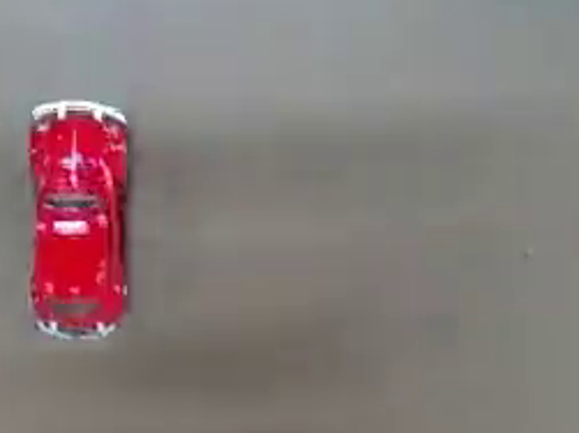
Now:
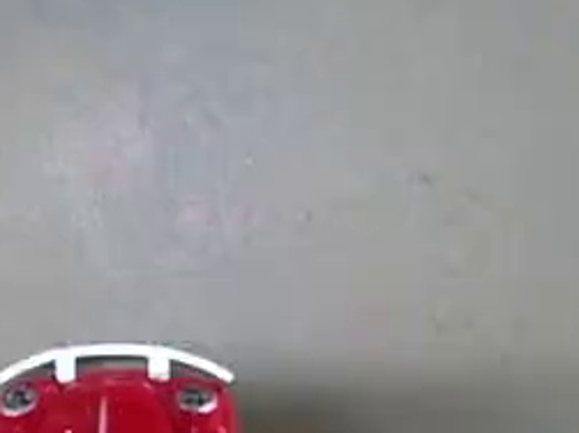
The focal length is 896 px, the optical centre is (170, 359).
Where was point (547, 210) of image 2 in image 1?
[256, 56]
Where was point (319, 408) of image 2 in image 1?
[161, 132]
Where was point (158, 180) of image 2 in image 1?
[99, 33]
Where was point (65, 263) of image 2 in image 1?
[61, 66]
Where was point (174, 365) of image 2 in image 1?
[103, 111]
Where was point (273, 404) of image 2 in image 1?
[143, 129]
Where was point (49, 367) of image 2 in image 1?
[54, 110]
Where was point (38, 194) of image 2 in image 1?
[50, 36]
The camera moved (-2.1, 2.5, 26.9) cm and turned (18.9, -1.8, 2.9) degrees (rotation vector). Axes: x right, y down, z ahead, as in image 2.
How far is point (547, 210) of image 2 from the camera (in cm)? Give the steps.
In image 1: (256, 56)
Lens distortion: small
Without the rotation = (256, 56) rotated by (-18.9, 1.8, -2.9) degrees = (272, 357)
Parallax in x = 272 − 547 = -275 px
Pixels from centre = 272 − 170 = 102 px
Depth = (focal length × move right − pixels from centre × move ahead) ÷ parallax = (896 × (-2.1) − 102 × 26.9) ÷ (-275) = (-1881.6 − 2743.8) ÷ (-275) = -4625.4 ÷ (-275) = 16.8 cm
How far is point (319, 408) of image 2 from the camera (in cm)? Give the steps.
In image 1: (161, 132)
Lens distortion: small
Without the rotation = (161, 132) rotated by (-18.9, 1.8, -2.9) degrees = (186, 432)
Parallax in x = 186 − 319 = -133 px
Pixels from centre = 186 − 170 = 16 px
Depth = (focal length × move right − pixels from centre × move ahead) ÷ parallax = (896 × (-2.1) − 16 × 26.9) ÷ (-133) = (-1881.6 − 430.4) ÷ (-133) = -2312 ÷ (-133) = 17.4 cm
